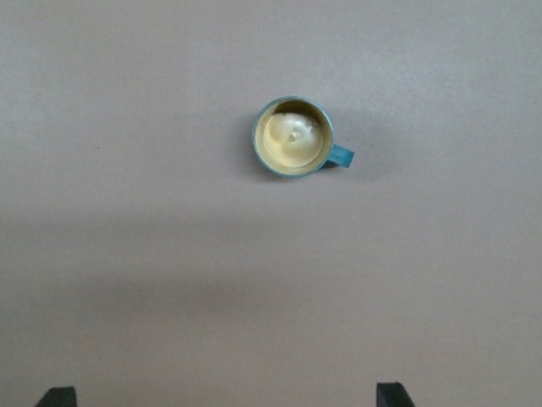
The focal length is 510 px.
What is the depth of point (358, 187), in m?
0.605
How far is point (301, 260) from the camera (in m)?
0.624
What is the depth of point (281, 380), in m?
0.648
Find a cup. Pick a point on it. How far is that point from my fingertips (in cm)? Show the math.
Where the fingertips would meet: pixel (229, 391), depth ≈ 16.4 cm
Cup: pixel (293, 138), depth ≈ 59.6 cm
Ahead = object depth - fingertip depth = 59.6 - 16.4 = 43.2 cm
Right of the fingertips ≈ 4.6 cm
Down from the fingertips ≈ -14.0 cm
Total distance = √(ahead² + right² + down²) = √(43.2² + 4.6² + (-14.0)²) = 45.6 cm
